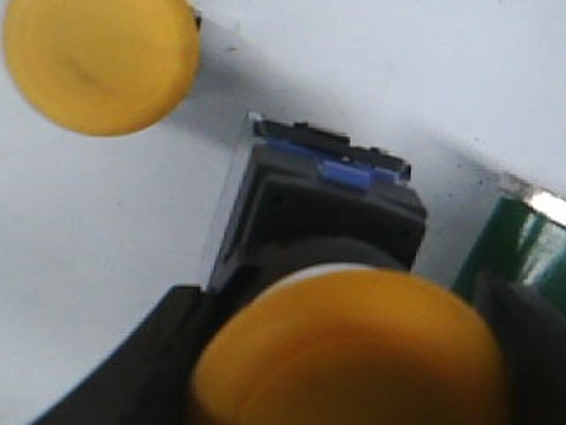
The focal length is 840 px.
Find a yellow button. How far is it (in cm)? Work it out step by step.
Location: (102, 38)
Opposite edges: (4, 40), (197, 40)
Apparent size = 197 − 4 = 193 px
Actual size ≈ 3.7 cm
Depth = focal length × actual size ÷ apparent size = 840 × 3.7 ÷ 193 = 16.1 cm
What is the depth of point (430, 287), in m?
0.103
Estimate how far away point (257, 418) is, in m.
0.095
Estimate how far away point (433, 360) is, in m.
0.097
